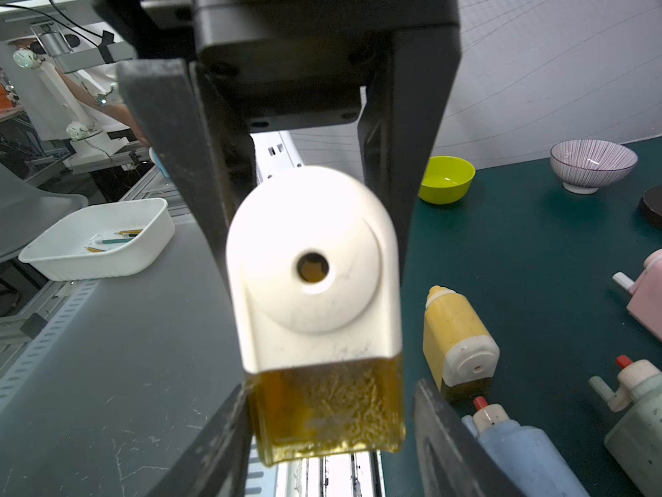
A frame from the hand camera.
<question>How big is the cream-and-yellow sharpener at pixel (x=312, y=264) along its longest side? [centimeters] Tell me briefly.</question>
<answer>Taking its longest dimension, the cream-and-yellow sharpener at pixel (x=312, y=264) measures about 7.8 centimetres.</answer>
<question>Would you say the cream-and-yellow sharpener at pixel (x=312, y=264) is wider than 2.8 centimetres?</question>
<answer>yes</answer>
